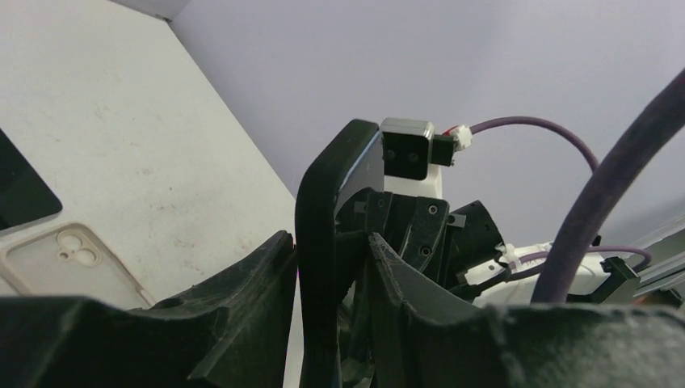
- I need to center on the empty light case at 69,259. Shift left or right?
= left
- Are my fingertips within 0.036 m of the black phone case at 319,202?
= no
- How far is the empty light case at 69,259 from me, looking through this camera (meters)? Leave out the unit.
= 0.302
